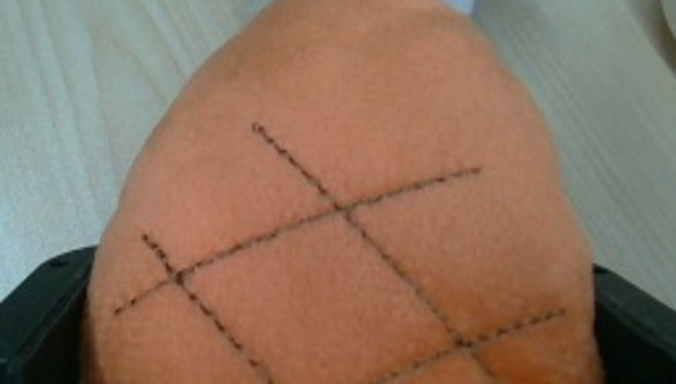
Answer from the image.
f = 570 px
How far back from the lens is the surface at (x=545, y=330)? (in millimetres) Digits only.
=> 70
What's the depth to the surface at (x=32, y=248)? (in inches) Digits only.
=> 4.5
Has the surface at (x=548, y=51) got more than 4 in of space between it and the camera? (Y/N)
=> Y
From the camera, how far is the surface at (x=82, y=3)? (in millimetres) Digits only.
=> 138
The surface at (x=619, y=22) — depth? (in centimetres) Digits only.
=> 14.7
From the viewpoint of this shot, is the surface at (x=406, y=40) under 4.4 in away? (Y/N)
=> Y
